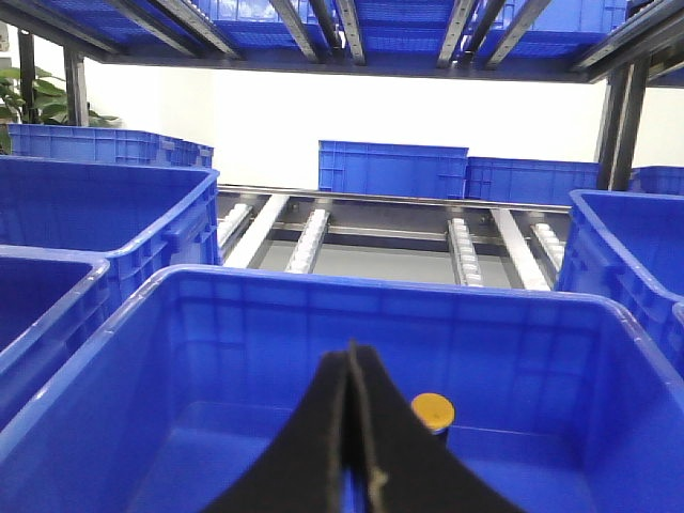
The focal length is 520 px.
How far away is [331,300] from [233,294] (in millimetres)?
96

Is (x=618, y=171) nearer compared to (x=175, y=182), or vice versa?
(x=175, y=182)

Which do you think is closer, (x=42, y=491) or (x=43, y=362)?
(x=42, y=491)

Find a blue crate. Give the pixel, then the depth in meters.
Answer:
(268, 310), 0.515 meters

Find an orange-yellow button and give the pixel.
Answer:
(433,408)

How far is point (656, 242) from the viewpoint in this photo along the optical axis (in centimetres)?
78.5

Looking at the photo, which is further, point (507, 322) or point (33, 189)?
point (33, 189)

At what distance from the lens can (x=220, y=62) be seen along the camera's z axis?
6.814ft

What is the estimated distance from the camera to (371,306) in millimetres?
499

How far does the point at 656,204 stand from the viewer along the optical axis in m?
0.77

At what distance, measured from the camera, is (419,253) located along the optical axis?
3.788 ft

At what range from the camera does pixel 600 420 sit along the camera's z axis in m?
0.47

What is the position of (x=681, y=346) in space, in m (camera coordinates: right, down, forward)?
(0.293, 0.088, 0.455)

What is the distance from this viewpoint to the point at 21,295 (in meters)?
0.54

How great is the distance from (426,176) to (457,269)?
65.6cm

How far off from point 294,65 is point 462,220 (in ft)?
3.96

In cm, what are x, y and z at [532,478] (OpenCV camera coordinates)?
(18.1, 21.8, 49.4)

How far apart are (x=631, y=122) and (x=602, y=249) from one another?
1.41 meters

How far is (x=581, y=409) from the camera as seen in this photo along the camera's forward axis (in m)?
0.51
